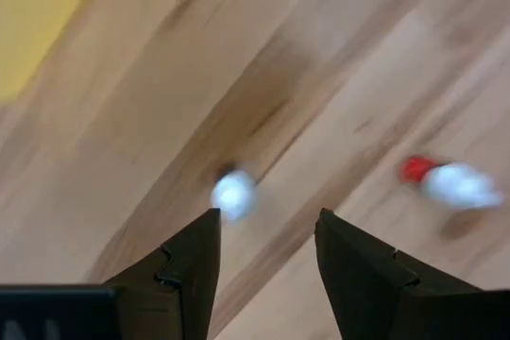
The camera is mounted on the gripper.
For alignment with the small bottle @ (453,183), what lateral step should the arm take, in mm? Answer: right: 83 mm
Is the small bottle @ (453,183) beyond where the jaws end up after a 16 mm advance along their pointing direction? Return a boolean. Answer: true
